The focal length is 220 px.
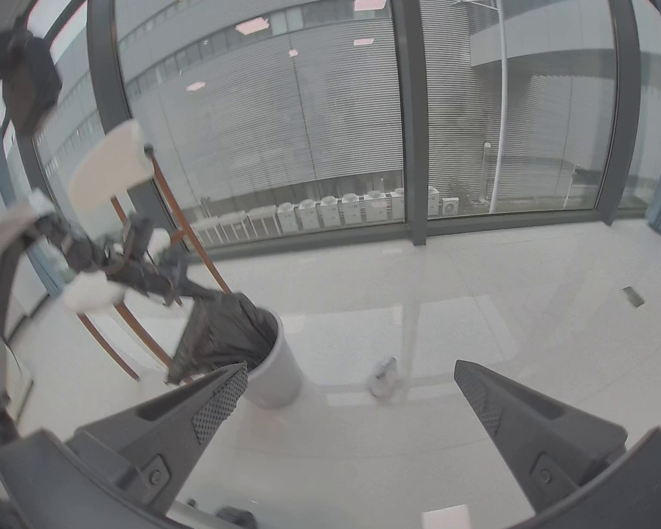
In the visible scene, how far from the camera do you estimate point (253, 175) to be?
42.22 inches

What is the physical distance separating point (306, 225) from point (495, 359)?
3.513 ft

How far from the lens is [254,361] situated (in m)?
0.51

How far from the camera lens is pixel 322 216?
1192 mm

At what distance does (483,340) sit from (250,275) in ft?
3.48

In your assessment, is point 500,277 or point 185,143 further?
point 185,143

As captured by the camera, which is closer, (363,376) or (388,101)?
(363,376)

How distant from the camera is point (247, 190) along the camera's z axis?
112.6 centimetres

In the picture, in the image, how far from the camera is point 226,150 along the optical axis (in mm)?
995

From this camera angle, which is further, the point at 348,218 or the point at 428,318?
the point at 348,218

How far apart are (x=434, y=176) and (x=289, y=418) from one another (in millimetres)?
1149

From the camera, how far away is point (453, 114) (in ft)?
2.60

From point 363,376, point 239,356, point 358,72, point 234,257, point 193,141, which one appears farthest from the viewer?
point 234,257

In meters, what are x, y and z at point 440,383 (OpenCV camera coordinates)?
(0.302, 0.336, 0.533)

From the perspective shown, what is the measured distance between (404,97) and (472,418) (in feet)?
3.71

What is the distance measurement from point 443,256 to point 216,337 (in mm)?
944

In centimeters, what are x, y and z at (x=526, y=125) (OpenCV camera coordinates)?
(97.4, -70.2, 74.0)

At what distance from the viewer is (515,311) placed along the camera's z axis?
636 millimetres

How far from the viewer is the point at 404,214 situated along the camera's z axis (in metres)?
1.15

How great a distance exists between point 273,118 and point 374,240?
78.0 centimetres

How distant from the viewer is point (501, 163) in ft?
2.91

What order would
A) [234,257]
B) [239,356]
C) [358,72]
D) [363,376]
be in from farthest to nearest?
1. [234,257]
2. [358,72]
3. [363,376]
4. [239,356]

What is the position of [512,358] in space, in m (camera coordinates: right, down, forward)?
(0.545, 0.293, 0.515)
